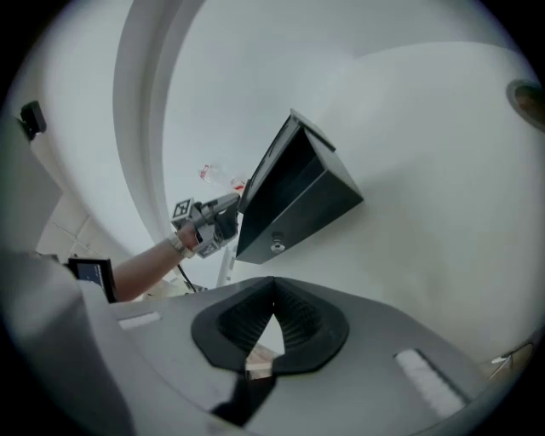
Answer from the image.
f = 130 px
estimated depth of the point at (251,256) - 24 cm.
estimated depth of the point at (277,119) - 41 cm.
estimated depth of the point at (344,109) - 19 cm.
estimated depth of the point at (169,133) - 42 cm.
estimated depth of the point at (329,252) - 13 cm.
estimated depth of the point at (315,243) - 16 cm.
